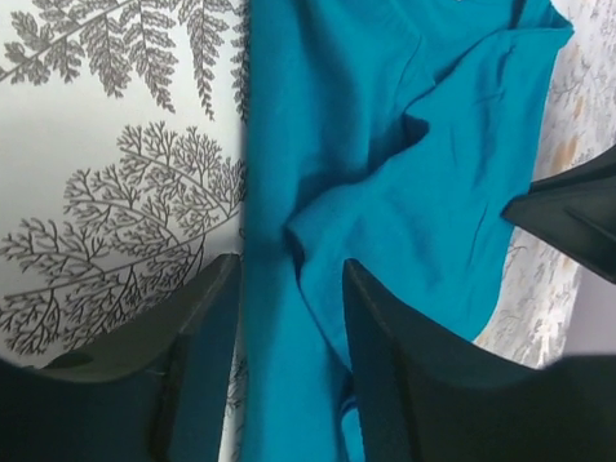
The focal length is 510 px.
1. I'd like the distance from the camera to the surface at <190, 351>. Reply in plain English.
The surface at <190, 351> has a depth from the camera of 8.4 cm.
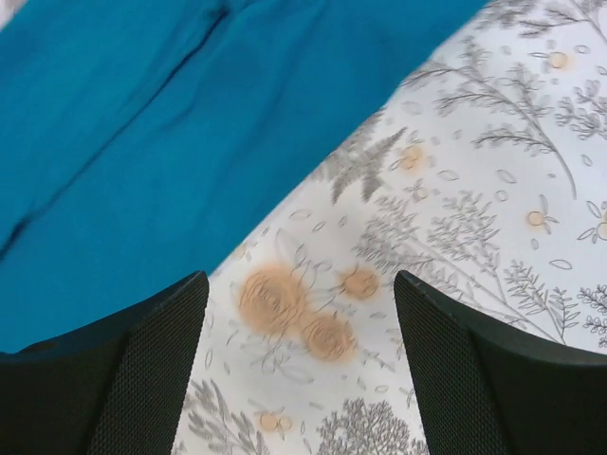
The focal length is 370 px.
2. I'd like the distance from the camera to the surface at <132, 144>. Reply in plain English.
The surface at <132, 144> has a depth from the camera of 24.2 cm.
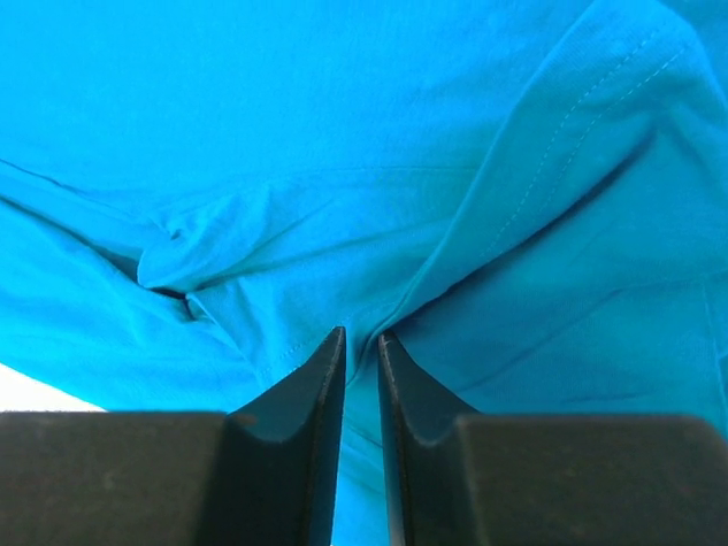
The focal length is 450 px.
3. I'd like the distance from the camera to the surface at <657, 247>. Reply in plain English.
The surface at <657, 247> has a depth from the camera of 12.5 cm.
